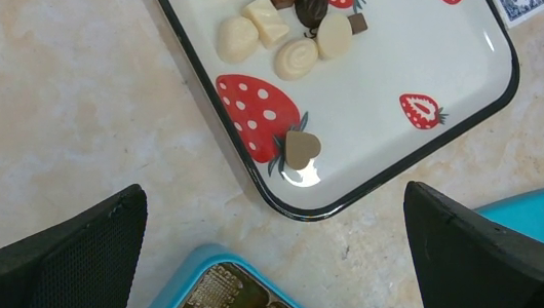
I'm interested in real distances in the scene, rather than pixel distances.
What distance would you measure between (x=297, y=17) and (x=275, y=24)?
28mm

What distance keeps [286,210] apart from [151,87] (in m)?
0.13

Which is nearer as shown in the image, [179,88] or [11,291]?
[11,291]

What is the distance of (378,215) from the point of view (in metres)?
0.36

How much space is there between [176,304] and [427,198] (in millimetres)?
175

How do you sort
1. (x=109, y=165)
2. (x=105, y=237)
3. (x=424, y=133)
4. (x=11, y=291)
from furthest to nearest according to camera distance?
(x=424, y=133) > (x=109, y=165) > (x=105, y=237) > (x=11, y=291)

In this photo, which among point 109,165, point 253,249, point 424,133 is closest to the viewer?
point 109,165

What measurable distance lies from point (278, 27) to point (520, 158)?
253 mm

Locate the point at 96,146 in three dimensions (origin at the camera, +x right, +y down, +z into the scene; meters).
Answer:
(-0.119, -0.005, 0.302)

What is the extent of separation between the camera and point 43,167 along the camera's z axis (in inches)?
11.50

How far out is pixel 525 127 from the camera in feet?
1.32

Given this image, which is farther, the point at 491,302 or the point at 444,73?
the point at 444,73

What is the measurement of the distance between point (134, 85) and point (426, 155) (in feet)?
0.76

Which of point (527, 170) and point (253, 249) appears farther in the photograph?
point (527, 170)

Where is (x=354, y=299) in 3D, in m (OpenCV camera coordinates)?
(0.064, 0.111, 0.344)

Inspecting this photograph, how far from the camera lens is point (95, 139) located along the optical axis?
30.2 centimetres

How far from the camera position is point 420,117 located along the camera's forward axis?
370 millimetres

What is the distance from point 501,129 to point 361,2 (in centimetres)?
17.2

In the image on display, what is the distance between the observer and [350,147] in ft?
1.15

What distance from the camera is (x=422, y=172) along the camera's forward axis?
1.215 ft

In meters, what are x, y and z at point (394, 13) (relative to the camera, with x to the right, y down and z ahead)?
(0.105, -0.120, 0.373)

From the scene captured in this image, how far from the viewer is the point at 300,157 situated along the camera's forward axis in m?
0.33

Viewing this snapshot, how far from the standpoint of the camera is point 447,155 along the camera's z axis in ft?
1.24
